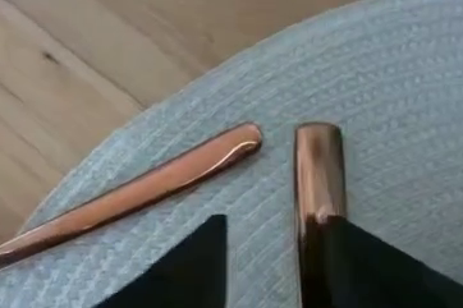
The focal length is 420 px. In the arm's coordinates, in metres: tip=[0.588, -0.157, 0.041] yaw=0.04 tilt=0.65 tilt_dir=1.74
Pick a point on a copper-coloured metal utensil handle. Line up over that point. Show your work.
Copper-coloured metal utensil handle: at (316, 202)
Where the gripper would land: (277, 237)
Gap right in the picture ≈ 0.011 m
Gap up in the picture ≈ 0.010 m
Picture right, in the arm's axes = (cos(yaw), sin(yaw)) = (cos(0.04), sin(0.04)) = (0.999, 0.040)
Picture up, in the arm's axes = (-sin(yaw), cos(yaw)) = (-0.040, 0.999)
Move = gap right × picture right + gap up × picture up = 0.011 × (0.999, 0.040) + 0.010 × (-0.040, 0.999) = (0.011, 0.010) m
Target = tip + move = (0.588, -0.157) + (0.011, 0.010) = (0.599, -0.147) m
Distance to move = √(0.011² + 0.010²) = 0.015 m
Lined up to begin with (within 0.02 m)? 0.015 < 0.02, so yes
